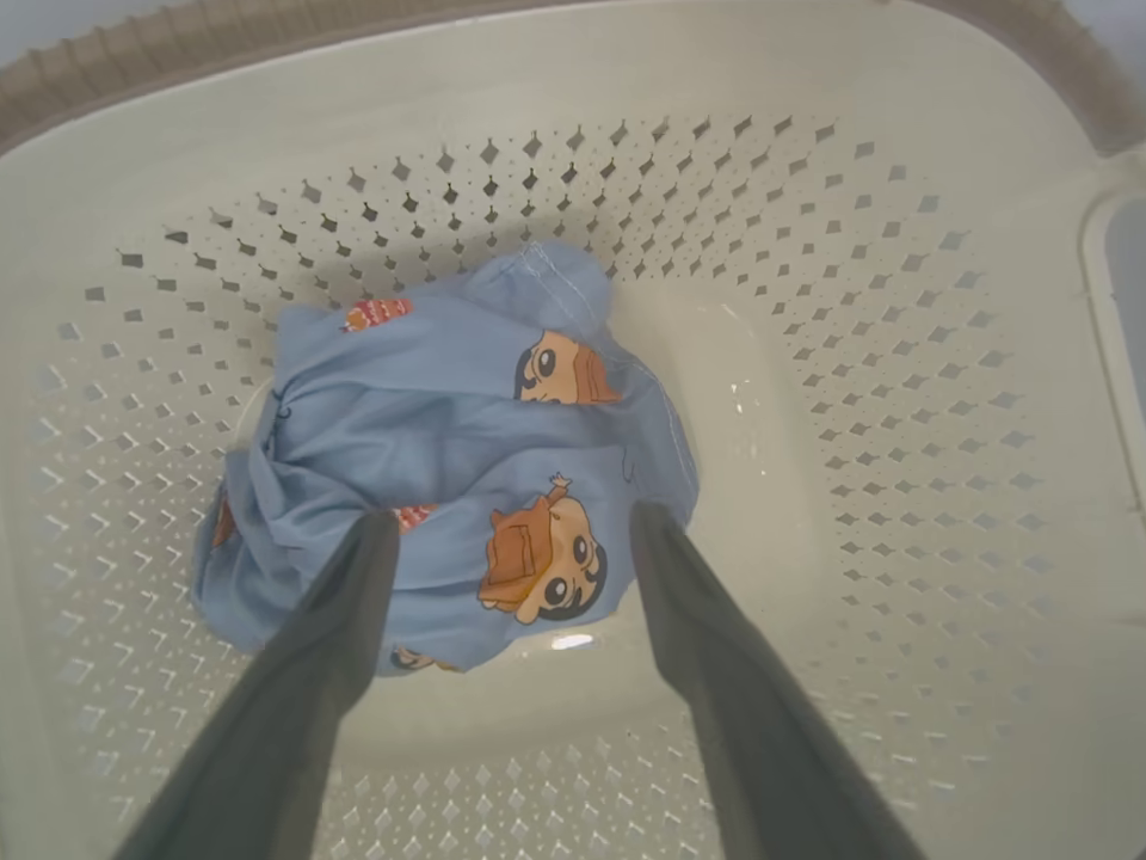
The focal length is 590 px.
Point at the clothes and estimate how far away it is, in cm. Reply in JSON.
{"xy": [438, 419], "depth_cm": 17.7}
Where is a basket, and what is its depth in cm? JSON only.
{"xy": [842, 300], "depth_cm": 21.2}
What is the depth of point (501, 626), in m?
0.185
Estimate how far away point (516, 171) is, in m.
0.171
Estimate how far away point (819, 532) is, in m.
0.247
